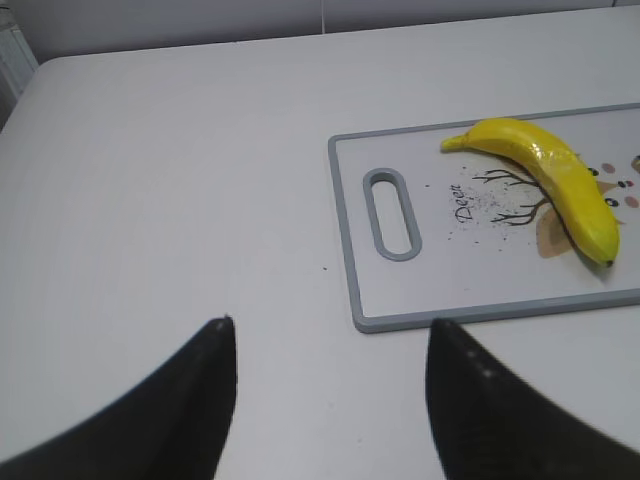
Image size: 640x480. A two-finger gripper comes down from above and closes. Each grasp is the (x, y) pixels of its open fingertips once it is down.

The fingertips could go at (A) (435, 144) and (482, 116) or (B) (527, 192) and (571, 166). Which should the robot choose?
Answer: B

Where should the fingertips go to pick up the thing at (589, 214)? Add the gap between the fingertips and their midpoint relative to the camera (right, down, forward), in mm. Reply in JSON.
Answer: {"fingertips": [[526, 206], [609, 195]], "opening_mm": 76, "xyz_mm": [218, -21, 441]}

